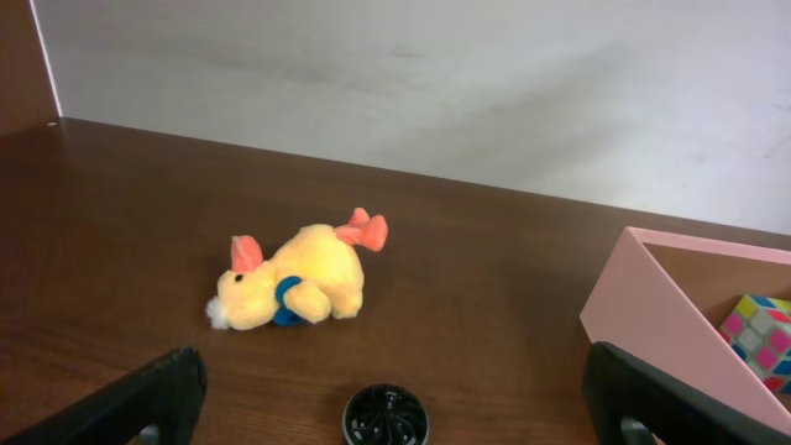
1. A person faces the camera. To push the yellow plush toy @ (294, 288) toward the colour cube @ (757, 326), which way should they slide it, their right or left?
Left
2. Suppose the photo is turned upside down. Does the black disc @ (386, 419) end up nearer the bottom than the yellow plush toy @ (294, 288)?
No
3. Scanning the photo from the right edge inward, does the black disc @ (386, 419) show up earlier than the colour cube @ (757, 326)?
No
4. Scanning the photo from top to bottom, do you reach the black disc @ (386, 419) after the yellow plush toy @ (294, 288)?
Yes
